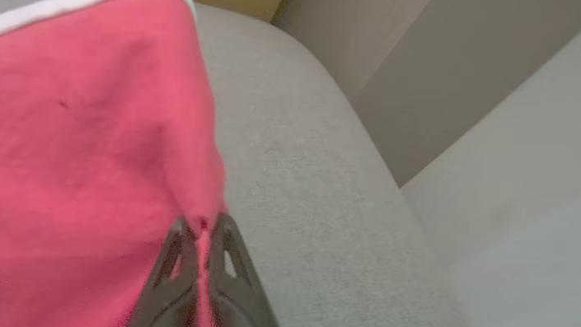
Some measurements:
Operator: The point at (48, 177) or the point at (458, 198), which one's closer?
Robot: the point at (48, 177)
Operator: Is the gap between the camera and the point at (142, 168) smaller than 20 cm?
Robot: yep
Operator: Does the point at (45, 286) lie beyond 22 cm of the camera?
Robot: nope
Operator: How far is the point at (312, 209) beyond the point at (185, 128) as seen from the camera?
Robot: 18.5 cm
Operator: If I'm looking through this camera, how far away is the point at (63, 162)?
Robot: 9.7 cm
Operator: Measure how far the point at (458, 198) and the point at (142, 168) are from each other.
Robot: 63.5 cm
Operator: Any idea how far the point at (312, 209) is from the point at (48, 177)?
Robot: 20.0 cm
